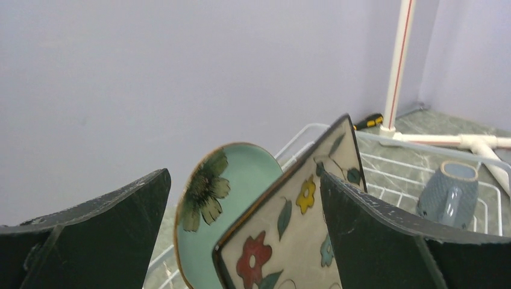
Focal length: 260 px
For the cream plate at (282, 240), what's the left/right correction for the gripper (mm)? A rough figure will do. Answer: Right 29 millimeters
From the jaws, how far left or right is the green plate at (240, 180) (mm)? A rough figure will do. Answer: Left 14 millimeters
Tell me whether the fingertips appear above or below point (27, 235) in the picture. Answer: Above
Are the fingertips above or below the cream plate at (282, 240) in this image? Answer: Above
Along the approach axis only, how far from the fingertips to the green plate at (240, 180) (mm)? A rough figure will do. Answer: 104 millimeters
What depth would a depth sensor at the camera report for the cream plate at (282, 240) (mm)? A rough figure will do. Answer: 211 millimeters
